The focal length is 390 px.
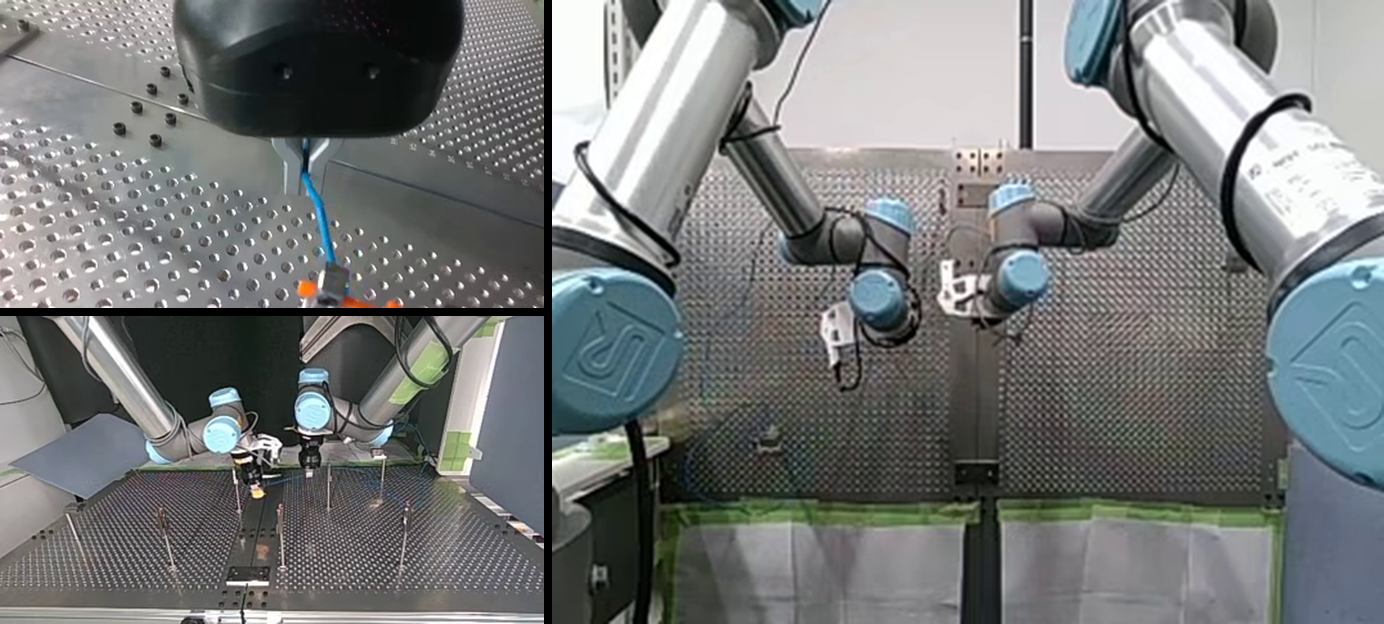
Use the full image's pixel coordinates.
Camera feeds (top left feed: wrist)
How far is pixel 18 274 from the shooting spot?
9.01 inches

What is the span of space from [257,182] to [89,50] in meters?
0.218

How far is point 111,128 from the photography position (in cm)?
32.2

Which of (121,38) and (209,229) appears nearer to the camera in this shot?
(209,229)

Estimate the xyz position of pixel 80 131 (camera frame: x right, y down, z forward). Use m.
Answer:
(-0.155, -0.025, 0.312)

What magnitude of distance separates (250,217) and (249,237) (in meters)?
0.017

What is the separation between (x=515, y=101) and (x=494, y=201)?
209 mm

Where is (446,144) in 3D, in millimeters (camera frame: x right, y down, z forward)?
(181, -19, 413)

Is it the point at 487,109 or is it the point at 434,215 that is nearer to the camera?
the point at 434,215

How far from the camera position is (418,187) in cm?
35.8

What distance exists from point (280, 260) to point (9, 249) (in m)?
0.170

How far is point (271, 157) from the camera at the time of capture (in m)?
0.341

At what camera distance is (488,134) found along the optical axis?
1.457 feet

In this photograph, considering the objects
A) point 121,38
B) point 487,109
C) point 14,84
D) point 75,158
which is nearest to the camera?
point 75,158

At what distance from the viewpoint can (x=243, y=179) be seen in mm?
317

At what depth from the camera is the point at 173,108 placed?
0.356 metres

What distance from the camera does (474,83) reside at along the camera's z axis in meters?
0.520
